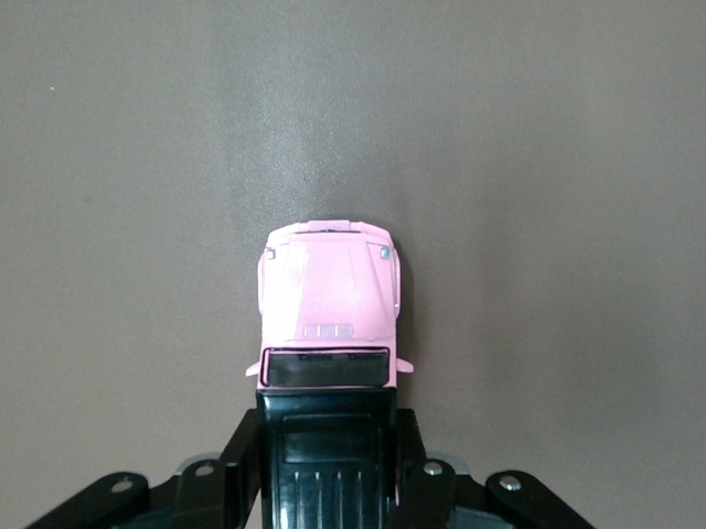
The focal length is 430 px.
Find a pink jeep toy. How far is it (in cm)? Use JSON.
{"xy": [327, 272], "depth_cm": 14.7}
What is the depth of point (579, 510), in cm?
17.8
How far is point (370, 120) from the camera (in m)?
0.168
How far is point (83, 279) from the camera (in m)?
0.185
